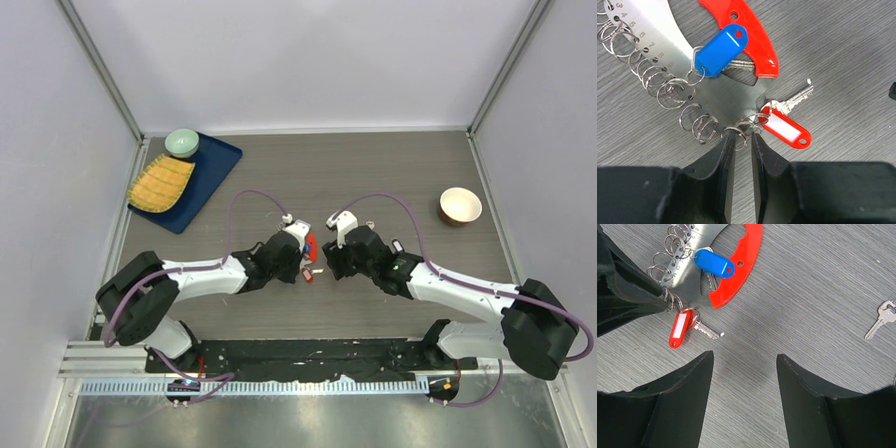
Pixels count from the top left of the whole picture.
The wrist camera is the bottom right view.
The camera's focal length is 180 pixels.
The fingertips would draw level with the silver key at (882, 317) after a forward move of 74 millimetres.
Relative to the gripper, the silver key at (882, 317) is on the right.
